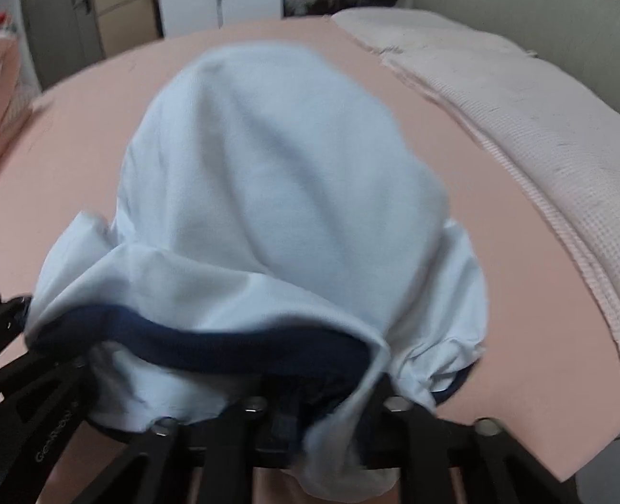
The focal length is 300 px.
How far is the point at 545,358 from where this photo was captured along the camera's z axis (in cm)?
13.8

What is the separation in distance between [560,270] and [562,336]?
0.059 meters

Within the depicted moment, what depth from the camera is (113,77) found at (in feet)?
2.099

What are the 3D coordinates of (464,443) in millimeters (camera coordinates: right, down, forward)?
(40, 49, 57)

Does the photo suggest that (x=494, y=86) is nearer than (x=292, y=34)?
Yes

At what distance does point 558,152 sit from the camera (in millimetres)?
222

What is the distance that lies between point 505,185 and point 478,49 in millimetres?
465

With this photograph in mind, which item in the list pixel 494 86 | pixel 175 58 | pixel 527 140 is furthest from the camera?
pixel 175 58

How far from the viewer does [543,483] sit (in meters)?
0.035

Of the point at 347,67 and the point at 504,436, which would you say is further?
the point at 347,67

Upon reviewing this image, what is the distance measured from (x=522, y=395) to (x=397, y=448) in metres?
0.131

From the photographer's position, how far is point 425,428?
62 millimetres

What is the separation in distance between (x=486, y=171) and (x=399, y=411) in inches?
10.32

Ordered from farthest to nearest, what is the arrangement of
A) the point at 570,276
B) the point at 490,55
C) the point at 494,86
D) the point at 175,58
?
the point at 175,58 → the point at 490,55 → the point at 494,86 → the point at 570,276

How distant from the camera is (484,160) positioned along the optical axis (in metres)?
0.257

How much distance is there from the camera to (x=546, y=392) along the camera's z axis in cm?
12.5

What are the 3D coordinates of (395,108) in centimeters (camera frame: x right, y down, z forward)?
(10.5, -18.6, 33.6)

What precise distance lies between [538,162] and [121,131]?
559mm

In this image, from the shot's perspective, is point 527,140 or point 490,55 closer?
point 527,140

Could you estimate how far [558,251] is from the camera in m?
0.182

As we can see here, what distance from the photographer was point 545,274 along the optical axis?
17.4 cm

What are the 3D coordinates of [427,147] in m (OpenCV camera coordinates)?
(0.119, -0.110, 0.277)
